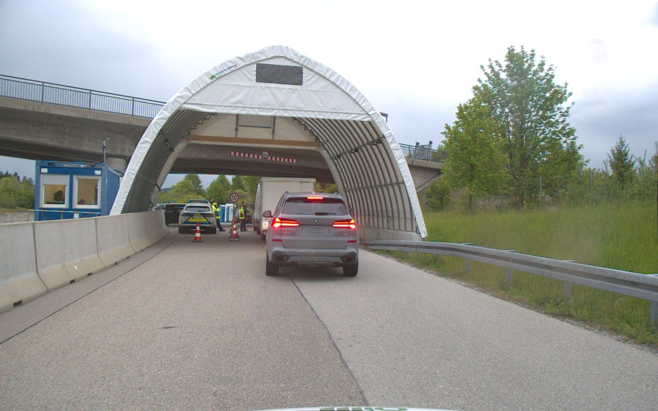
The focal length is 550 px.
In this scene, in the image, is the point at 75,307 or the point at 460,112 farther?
the point at 460,112

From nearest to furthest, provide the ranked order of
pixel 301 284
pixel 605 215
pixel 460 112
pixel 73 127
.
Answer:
pixel 301 284 < pixel 605 215 < pixel 460 112 < pixel 73 127

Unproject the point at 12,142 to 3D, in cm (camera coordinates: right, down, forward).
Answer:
(-2097, -369, 3601)

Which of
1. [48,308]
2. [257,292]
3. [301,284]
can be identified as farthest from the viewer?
[301,284]

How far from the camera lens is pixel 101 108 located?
32.8m

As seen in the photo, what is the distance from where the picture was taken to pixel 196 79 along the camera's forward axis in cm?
1834

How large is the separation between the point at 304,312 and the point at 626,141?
62.5 metres

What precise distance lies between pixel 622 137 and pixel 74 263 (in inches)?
2473

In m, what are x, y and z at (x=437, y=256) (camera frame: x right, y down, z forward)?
(2.80, 1.39, 14.94)

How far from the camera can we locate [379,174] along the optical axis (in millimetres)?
23418

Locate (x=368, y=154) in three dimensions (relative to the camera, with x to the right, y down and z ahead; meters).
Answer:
(1.48, -1.93, 23.68)

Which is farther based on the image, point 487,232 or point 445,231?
point 445,231

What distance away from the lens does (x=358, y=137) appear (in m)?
23.7

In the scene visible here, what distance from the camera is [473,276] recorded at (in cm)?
1229

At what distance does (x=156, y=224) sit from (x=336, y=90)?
9119 millimetres

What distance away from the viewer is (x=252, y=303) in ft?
27.7

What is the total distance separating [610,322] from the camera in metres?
7.64

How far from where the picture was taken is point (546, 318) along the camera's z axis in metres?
7.62

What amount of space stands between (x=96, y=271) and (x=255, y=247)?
8.13m

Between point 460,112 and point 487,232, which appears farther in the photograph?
point 460,112

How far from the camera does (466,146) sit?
99.1ft

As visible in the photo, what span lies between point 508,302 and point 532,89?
2677cm

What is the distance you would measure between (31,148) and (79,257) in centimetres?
2973
